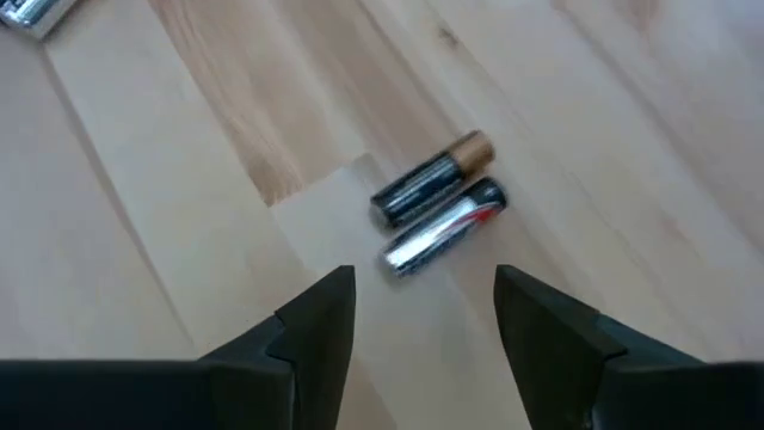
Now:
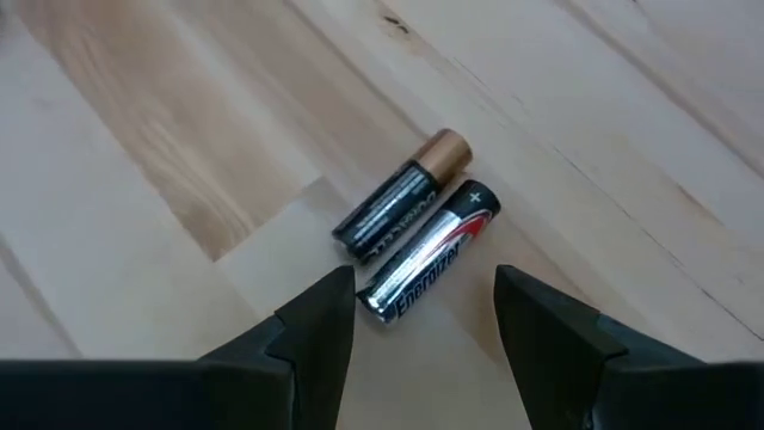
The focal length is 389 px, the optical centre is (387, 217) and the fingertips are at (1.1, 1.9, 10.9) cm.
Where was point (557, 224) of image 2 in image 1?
[552, 224]
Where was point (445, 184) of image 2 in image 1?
[469, 174]
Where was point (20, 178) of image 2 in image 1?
[119, 111]
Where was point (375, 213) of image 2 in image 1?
[409, 187]
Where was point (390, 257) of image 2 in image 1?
[413, 226]
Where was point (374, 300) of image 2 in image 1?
[392, 257]
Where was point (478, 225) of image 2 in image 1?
[487, 214]
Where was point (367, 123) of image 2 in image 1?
[411, 114]
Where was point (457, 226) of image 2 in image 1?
[471, 211]
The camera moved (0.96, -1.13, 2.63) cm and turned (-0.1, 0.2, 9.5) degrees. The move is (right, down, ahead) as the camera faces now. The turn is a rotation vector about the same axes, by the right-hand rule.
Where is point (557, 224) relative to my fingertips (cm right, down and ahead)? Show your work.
In image 1: (552, 224)
Lens distortion: small
Corrected for the turn = (552, 224) rotated by (0.1, -0.2, -9.5) degrees = (549, 196)
Disparity in y = 196 − 224 = -28 px
Pixels from centre = 196 − 217 = -21 px
Depth = (focal length × move down − pixels from centre × move ahead) / disparity = (389 × (-1.13) − (-21) × 2.63) / (-28) = (-439.57 − (-55.23)) / (-28) = -384.34 / (-28) = 13.7 cm
Right of the camera = (x − centre x) × depth / focal length = (557 − 387) × 13.7 / 389 = 6.0 cm
Down from the camera = (y − centre y) × depth / focal length = (224 − 217) × 13.7 / 389 = 0.2 cm
From the fingertips = (right, down, depth) − fingertips = (6.0, 0.2, 13.7) − (1.1, 1.9, 10.9) = (4.9, -1.7, 2.8) cm
Between the fingers? no
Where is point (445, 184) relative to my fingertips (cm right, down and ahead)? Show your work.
In image 1: (469, 174)
Lens distortion: small
Corrected for the turn = (469, 174) rotated by (0.1, -0.2, -9.5) degrees = (459, 161)
Disparity in y = 161 − 184 = -23 px
Pixels from centre = 161 − 217 = -56 px
Depth = (focal length × move down − pixels from centre × move ahead) / disparity = (389 × (-1.13) − (-56) × 2.63) / (-23) = (-439.57 − (-147.28)) / (-23) = -292.29 / (-23) = 12.7 cm
Right of the camera = (x − centre x) × depth / focal length = (445 − 387) × 12.7 / 389 = 1.9 cm
Down from the camera = (y − centre y) × depth / focal length = (184 − 217) × 12.7 / 389 = -1.1 cm
From the fingertips = (right, down, depth) − fingertips = (1.9, -1.1, 12.7) − (1.1, 1.9, 10.9) = (0.8, -3.0, 1.8) cm
Between the fingers? no
